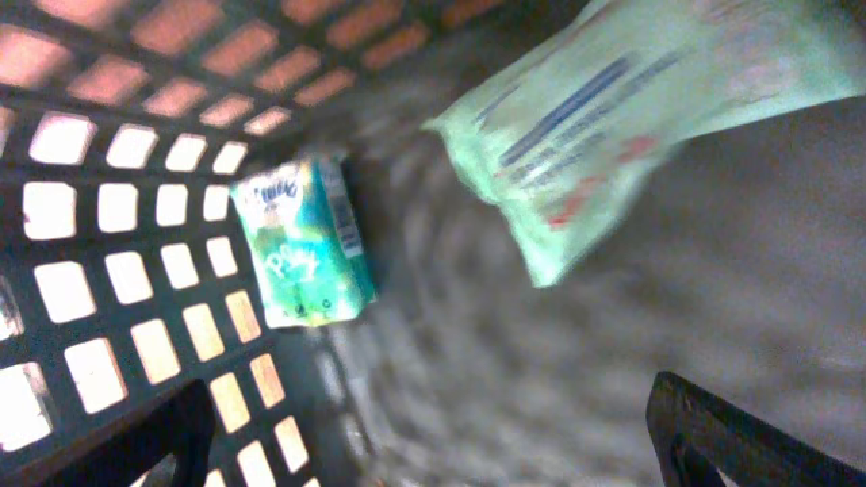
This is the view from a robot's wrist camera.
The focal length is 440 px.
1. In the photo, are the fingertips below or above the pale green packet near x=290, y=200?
Below.
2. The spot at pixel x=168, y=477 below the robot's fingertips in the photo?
Yes.
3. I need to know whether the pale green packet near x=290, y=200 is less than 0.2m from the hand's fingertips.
Yes.
